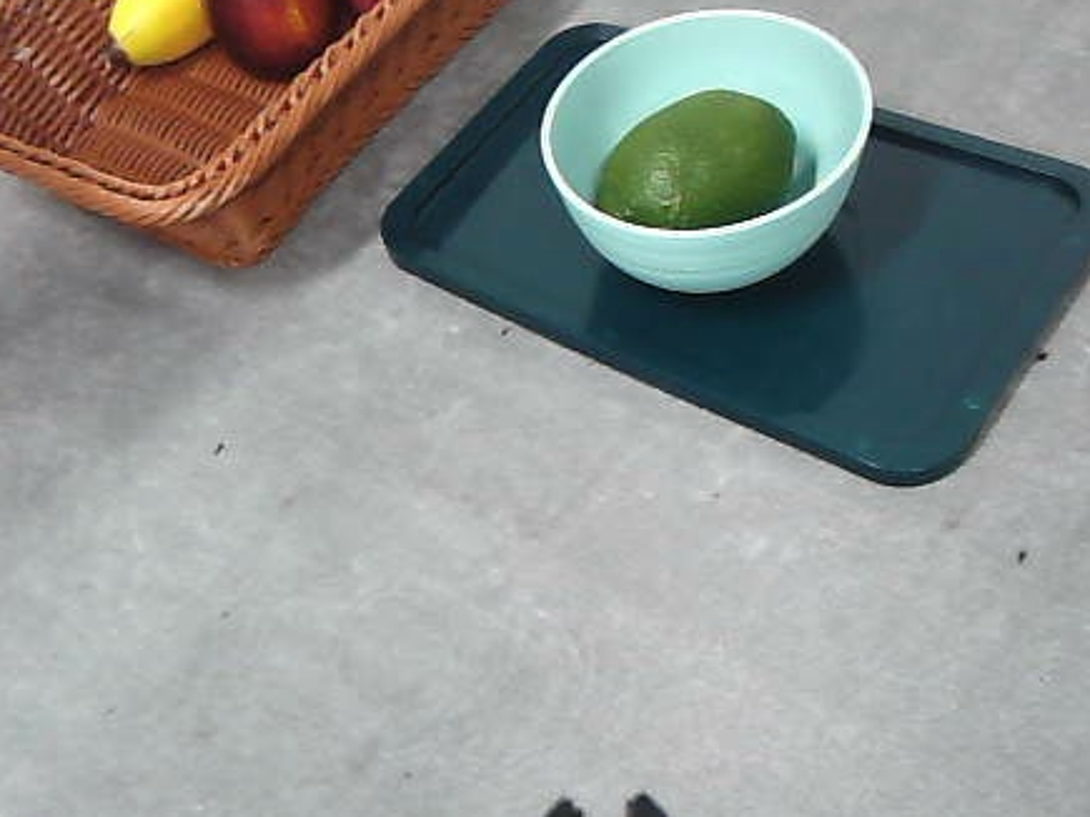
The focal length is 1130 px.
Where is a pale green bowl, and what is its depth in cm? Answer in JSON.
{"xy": [818, 124], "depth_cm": 42.8}
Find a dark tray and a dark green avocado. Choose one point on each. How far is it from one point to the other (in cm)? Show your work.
Dark tray: pixel (955, 319), depth: about 41.9 cm
Dark green avocado: pixel (700, 159), depth: about 40.8 cm
Offset in the image plane: about 11.0 cm
Depth offset = 41.9 - 40.8 = 1.1 cm
Distance = sqrt(offset in the image plane^2 + depth offset^2) = sqrt(11.0^2 + 1.1^2) = 11.1 cm
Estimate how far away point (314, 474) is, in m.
0.430
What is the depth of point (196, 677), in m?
0.392
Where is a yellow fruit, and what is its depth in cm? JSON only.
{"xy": [159, 11], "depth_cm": 52.1}
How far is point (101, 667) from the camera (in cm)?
40.1
